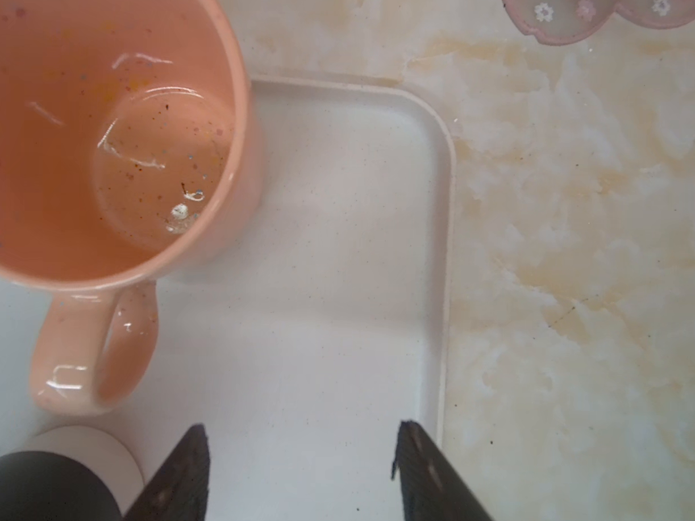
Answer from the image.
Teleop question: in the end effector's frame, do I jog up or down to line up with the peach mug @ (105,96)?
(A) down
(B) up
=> (B)
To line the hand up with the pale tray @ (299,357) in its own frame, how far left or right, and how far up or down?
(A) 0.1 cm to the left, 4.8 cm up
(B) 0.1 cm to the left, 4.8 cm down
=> (B)
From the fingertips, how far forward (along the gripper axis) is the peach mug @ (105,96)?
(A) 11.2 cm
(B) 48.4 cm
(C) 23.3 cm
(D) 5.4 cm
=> (A)
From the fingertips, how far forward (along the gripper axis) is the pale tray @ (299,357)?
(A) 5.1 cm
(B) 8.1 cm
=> (B)
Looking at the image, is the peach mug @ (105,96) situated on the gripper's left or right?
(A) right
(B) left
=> (B)
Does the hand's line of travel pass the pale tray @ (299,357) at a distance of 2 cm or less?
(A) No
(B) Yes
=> (A)
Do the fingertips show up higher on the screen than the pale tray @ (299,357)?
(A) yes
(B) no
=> (B)
